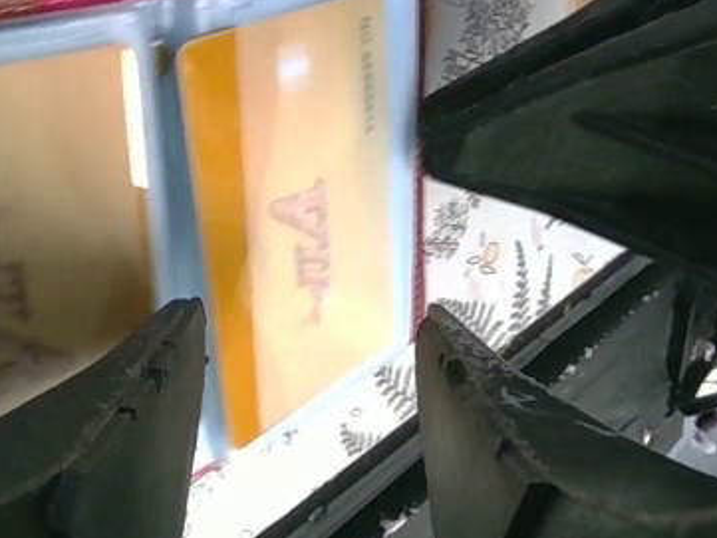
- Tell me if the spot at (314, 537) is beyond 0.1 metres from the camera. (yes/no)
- yes
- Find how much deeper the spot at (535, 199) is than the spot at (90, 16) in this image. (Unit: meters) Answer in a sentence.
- The spot at (535, 199) sits 0.066 metres further back.
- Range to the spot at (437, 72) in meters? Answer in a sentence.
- The depth is 0.213 metres.
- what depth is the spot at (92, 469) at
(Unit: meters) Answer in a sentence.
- The camera is 0.077 metres from the spot at (92, 469).
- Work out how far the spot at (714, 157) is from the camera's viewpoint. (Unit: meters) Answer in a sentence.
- I'd estimate 0.178 metres.
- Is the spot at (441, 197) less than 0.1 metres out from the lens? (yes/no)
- no
